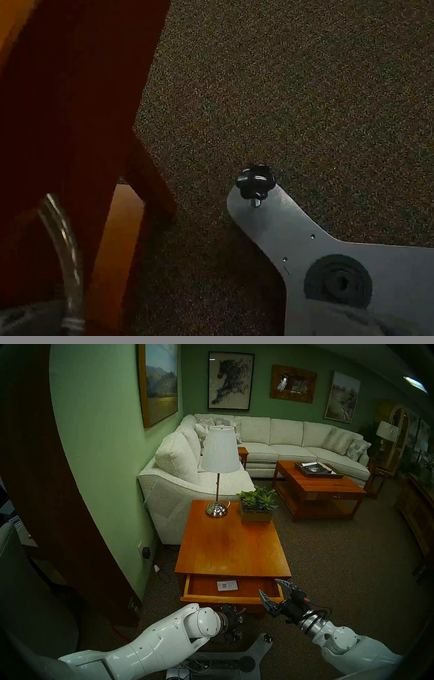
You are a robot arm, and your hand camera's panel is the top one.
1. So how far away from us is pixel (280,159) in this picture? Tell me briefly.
Pixel (280,159) appears at a camera distance of 0.742 meters.
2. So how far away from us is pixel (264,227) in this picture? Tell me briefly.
Pixel (264,227) appears at a camera distance of 0.579 meters.
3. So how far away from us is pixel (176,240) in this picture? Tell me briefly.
Pixel (176,240) appears at a camera distance of 0.682 meters.
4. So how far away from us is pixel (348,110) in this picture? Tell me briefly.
Pixel (348,110) appears at a camera distance of 0.777 meters.
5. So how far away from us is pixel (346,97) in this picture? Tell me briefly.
Pixel (346,97) appears at a camera distance of 0.793 meters.
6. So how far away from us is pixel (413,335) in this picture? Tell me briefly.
Pixel (413,335) appears at a camera distance of 0.076 meters.
